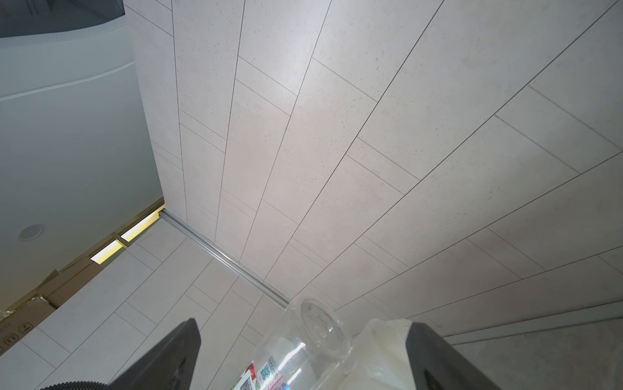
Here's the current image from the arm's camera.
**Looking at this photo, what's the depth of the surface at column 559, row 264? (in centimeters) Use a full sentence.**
Seen from the camera, the surface at column 559, row 264 lies at a depth of 34.9 cm.

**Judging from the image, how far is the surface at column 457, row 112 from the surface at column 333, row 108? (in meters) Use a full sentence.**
The surface at column 457, row 112 and the surface at column 333, row 108 sit about 0.173 m from each other.

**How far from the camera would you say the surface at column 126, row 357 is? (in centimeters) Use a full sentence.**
Relative to the camera, the surface at column 126, row 357 sits at a depth of 64.0 cm.

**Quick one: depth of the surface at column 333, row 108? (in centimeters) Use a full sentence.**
The range from the camera to the surface at column 333, row 108 is 35.5 cm.

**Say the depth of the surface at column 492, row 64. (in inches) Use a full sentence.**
The range from the camera to the surface at column 492, row 64 is 10.1 in.

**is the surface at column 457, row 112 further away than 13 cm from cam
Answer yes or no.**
Yes

